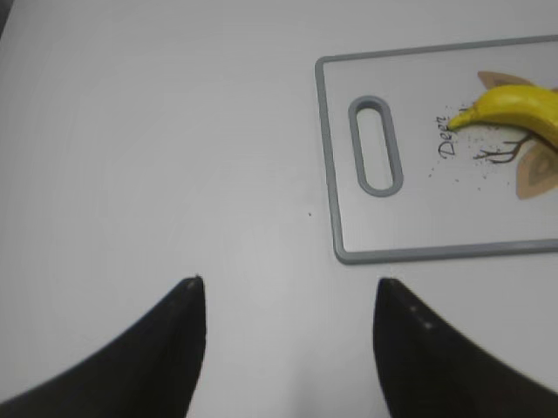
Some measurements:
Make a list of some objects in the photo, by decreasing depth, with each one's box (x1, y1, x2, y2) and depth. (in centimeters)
1. white cutting board: [316, 38, 558, 259], 36.7 cm
2. yellow banana: [448, 85, 558, 149], 36.2 cm

